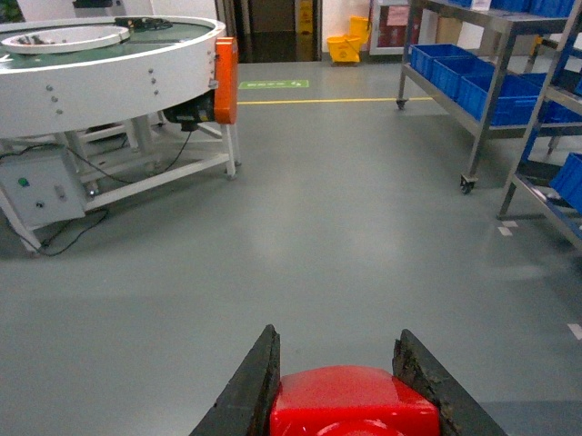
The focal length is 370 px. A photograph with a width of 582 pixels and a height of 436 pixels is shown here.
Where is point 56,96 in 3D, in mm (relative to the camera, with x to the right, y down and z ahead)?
(-898, -492, 1362)

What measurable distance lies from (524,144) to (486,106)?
11.85 inches

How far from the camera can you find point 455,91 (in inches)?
88.31

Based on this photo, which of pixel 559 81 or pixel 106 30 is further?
pixel 106 30

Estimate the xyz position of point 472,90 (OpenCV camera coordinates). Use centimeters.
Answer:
(99.1, -77.3, 203.9)

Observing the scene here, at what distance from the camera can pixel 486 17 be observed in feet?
5.921

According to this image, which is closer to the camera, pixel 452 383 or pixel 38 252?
pixel 452 383

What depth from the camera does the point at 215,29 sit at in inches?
77.89

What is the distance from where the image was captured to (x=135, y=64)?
4.801ft

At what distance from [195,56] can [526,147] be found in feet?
5.171

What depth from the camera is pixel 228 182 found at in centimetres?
227.8

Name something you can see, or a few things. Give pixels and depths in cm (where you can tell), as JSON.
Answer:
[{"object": "small grey box", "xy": [35, 187], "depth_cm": 156.6}, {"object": "big round white table machine", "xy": [109, 69]}, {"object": "silvery steel shelf", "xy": [497, 75], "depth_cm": 171.7}, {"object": "yellow mop bucket", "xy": [346, 44]}]

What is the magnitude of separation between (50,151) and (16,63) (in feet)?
1.365

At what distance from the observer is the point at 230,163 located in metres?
2.241

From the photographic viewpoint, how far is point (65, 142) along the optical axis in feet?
6.427

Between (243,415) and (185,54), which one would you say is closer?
(243,415)

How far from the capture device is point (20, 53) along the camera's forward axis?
5.747 feet
